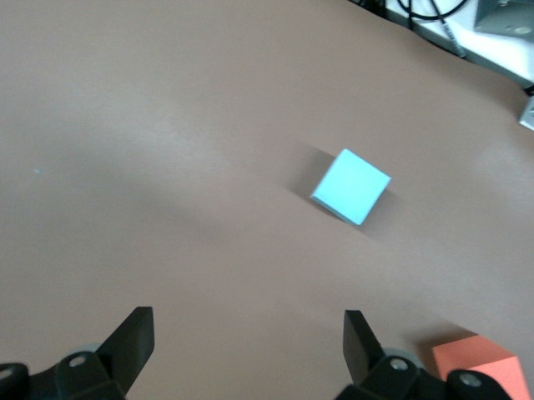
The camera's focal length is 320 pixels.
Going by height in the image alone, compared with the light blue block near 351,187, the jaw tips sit lower.
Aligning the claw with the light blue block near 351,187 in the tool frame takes 0.098 m to the right and 0.064 m up.
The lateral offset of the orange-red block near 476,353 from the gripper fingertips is 0.237 m to the right.
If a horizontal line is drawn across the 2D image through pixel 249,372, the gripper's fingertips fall above it.
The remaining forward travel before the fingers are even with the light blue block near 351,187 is 0.188 m.
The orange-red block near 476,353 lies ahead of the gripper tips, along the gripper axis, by 0.179 m.
